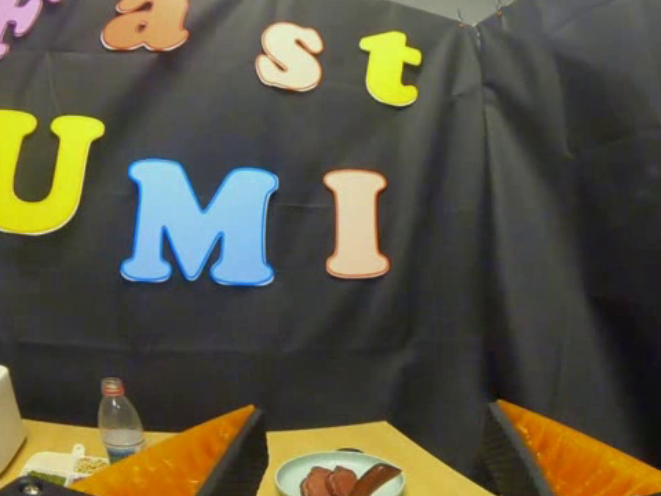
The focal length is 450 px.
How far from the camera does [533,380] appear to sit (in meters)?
0.870

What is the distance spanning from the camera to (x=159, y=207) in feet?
3.058

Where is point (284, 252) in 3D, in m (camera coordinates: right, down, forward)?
(-0.108, 0.013, 1.025)

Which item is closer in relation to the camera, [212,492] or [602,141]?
[212,492]

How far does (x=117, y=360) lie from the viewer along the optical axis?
869mm

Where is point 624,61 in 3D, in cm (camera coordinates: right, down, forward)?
(63.3, -45.8, 72.2)

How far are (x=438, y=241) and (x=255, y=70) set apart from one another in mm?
700

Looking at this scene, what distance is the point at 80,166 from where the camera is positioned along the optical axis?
2.833 ft

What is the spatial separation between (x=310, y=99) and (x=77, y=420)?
3.487ft

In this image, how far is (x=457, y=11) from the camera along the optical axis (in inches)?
58.90

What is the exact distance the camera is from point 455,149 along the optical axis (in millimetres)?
1177

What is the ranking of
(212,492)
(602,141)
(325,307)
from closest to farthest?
(212,492), (602,141), (325,307)

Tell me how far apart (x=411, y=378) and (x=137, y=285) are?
71.4 centimetres

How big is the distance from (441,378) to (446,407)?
0.091 metres

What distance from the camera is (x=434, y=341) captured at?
109.5 centimetres

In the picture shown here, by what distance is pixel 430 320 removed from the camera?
1106mm

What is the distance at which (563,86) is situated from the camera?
91.1 cm

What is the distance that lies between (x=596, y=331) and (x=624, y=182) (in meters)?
0.353

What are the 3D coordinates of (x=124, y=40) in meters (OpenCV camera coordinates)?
(-0.534, -0.576, 0.910)

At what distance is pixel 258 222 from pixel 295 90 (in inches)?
15.99

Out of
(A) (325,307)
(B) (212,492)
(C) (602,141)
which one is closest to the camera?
(B) (212,492)

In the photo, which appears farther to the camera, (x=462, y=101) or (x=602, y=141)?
(x=462, y=101)
